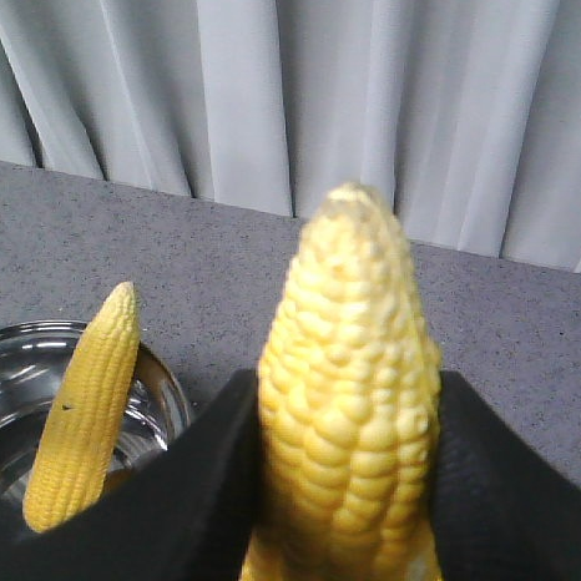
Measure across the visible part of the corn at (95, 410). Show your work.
Physical size ≈ 4.6 cm
Opposite edges: (55, 398), (122, 418)
Size in the image = √((122 - 55)² + (418 - 398)²) = 70 px
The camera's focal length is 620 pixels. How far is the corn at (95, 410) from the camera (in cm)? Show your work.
Depth = focal length × physical size / size in the image = 620 × 4.6 / 70 = 40.7 cm
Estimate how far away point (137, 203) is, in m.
0.75
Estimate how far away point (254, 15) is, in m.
0.55
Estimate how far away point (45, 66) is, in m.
0.67
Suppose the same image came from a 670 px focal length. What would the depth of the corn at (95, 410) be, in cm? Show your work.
Depth = focal length × physical size / size in the image = 670 × 4.6 / 70 = 44.0 cm
